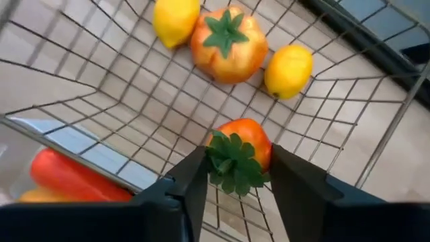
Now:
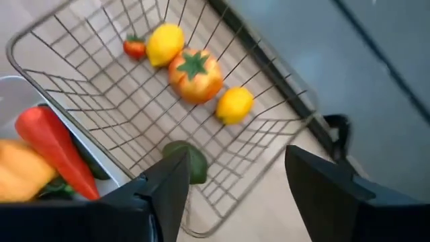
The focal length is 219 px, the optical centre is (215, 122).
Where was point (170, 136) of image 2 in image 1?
[214, 130]
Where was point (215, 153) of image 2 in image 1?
[273, 136]
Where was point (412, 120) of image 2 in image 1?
out of view
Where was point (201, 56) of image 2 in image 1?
[232, 16]
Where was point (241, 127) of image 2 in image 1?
[300, 95]
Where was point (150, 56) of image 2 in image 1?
[160, 36]
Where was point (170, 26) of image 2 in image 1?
out of view
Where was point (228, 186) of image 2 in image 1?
hidden
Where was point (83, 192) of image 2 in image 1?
hidden
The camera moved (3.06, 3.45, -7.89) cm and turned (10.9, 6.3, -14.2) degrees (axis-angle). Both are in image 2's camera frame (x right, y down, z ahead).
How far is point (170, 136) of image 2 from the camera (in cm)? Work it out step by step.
Match in image 1: (214, 130)
Lens distortion: small
With the camera's turn undone = (214, 130) rotated by (-10.9, -6.3, 14.2) degrees = (182, 169)
Disparity in y = 169 − 136 = 33 px
Pixels from centre = 169 − 122 = 47 px
Depth = (focal length × move down − pixels from centre × move ahead) / disparity = (219 × 3.45 − 47 × (-7.89)) / 33 = (755.55 − (-370.83)) / 33 = 1126.38 / 33 = 34.1 cm
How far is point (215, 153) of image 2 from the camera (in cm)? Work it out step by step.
Match in image 1: (273, 136)
Lens distortion: small
With the camera's turn undone = (273, 136) rotated by (-10.9, -6.3, 14.2) degrees = (239, 189)
Disparity in y = 189 − 153 = 36 px
Pixels from centre = 189 − 122 = 67 px
Depth = (focal length × move down − pixels from centre × move ahead) / disparity = (219 × 3.45 − 67 × (-7.89)) / 36 = (755.55 − (-528.63)) / 36 = 1284.18 / 36 = 35.7 cm
